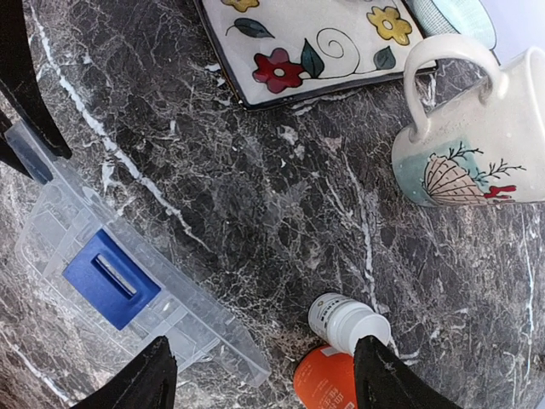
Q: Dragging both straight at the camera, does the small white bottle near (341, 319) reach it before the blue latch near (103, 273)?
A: No
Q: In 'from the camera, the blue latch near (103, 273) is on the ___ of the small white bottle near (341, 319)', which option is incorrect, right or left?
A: Right
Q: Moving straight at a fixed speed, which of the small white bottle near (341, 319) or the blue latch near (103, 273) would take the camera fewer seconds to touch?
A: The blue latch
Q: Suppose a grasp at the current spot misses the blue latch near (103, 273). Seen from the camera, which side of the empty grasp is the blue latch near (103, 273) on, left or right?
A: Left
